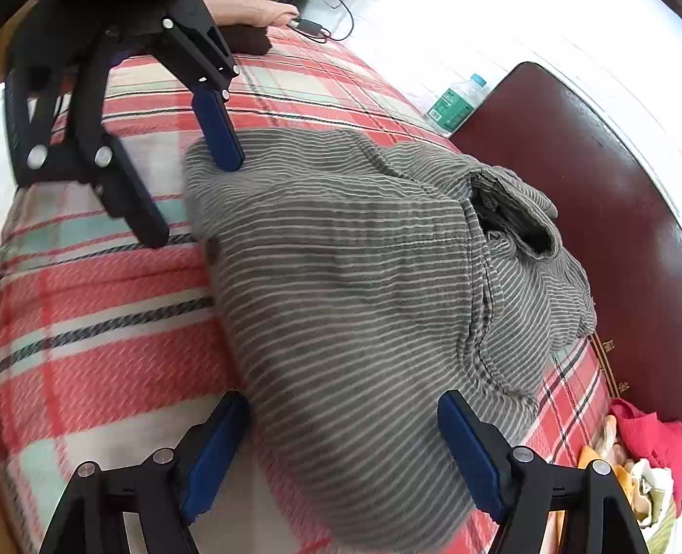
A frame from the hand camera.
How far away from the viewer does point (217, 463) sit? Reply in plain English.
Judging by eye, point (217, 463) is 2.7 inches from the camera.

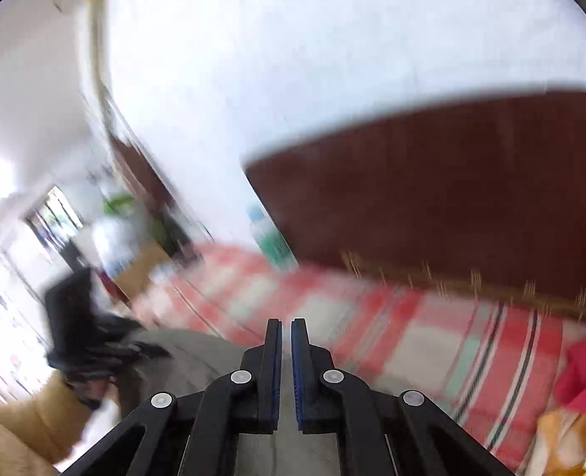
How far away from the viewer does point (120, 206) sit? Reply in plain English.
Judging by eye, point (120, 206) is 48.5 inches from the camera.

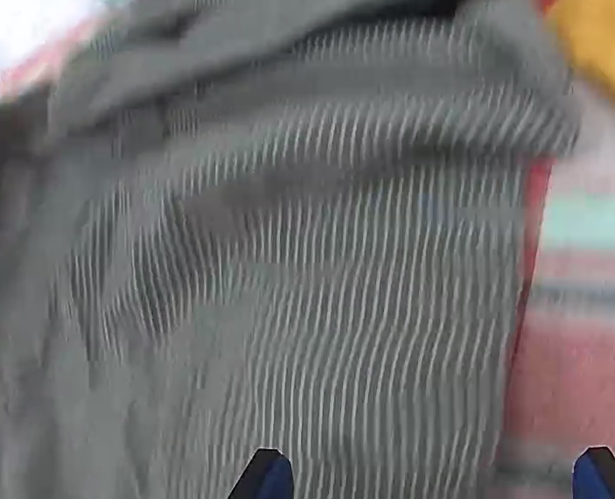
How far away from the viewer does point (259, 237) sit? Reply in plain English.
Judging by eye, point (259, 237) is 7.1 inches from the camera.

